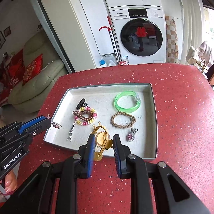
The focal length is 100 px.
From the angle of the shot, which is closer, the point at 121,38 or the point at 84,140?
the point at 84,140

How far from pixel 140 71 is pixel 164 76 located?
0.099 metres

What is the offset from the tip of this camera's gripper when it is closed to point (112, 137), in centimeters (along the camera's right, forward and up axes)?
(1.6, 11.0, -3.0)

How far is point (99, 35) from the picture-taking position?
0.996 meters

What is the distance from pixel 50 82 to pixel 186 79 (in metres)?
1.026

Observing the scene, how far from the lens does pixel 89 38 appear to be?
2.897 feet

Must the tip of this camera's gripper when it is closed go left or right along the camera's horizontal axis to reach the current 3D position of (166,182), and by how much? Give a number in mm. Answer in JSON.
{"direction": "right", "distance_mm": 43}

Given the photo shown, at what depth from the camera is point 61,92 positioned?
43.0 centimetres

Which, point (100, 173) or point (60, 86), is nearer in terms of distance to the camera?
point (100, 173)

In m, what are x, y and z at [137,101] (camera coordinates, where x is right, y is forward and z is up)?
(0.082, 0.269, 0.016)

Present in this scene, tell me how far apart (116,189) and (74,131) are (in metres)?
0.192

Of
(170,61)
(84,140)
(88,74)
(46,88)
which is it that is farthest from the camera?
(170,61)

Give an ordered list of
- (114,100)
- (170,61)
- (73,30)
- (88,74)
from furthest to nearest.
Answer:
(170,61) → (73,30) → (88,74) → (114,100)

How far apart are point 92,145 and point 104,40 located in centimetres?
127.8

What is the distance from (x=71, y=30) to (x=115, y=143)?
1022 millimetres

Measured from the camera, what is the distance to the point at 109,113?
0.282 m

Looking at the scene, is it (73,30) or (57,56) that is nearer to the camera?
(73,30)

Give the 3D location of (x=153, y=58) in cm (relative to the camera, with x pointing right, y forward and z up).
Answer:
(59.9, 109.0, 63.0)

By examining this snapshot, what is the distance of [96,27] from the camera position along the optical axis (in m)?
0.908

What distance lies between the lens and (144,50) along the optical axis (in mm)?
1030

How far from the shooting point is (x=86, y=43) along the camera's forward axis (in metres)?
0.817

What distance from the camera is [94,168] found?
0.202 metres

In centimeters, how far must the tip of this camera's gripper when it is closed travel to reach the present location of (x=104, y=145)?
1.2

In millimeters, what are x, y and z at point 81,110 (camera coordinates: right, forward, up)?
(-80, 307, -11)

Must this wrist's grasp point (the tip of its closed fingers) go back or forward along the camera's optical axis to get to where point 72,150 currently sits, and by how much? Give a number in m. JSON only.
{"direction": "forward", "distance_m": 0.080}

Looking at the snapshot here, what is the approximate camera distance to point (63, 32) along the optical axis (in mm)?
716

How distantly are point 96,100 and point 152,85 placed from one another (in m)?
0.201
